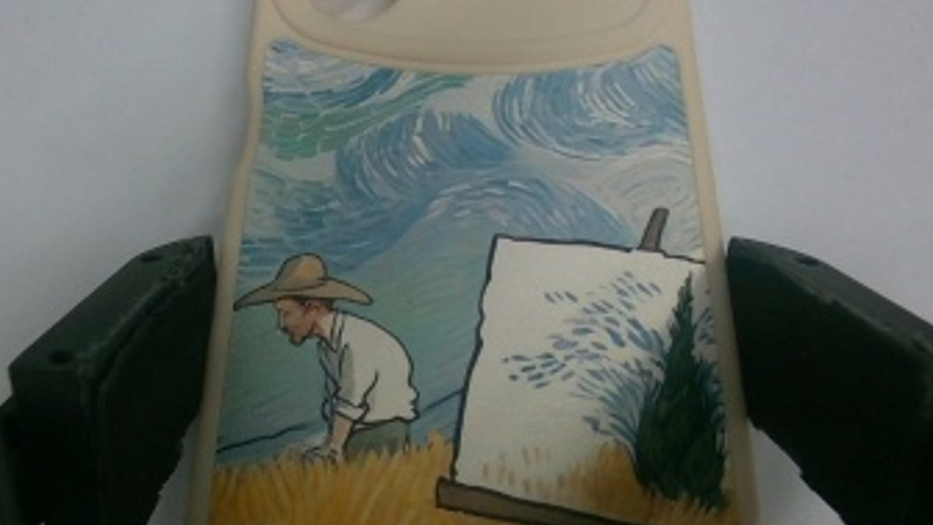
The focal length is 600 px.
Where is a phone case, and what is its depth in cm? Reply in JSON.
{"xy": [473, 409], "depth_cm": 8.0}
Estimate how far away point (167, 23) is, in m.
0.126
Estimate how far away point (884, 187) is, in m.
0.114
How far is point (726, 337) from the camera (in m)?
0.083
